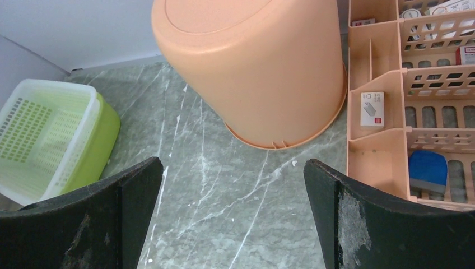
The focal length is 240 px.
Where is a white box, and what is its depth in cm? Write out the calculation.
Position in the image: (371, 119)
Edge pixels: (361, 109), (383, 109)
Size in pixels = 383 - 361 = 22 px
Actual size ~ 3.0 cm
Distance = focal length * actual size / size in pixels = 240 * 3.0 / 22 = 32.7 cm
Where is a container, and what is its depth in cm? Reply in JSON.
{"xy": [252, 50], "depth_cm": 22.0}
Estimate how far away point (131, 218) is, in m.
0.106
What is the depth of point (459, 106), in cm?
34.0
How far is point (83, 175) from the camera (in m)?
0.509
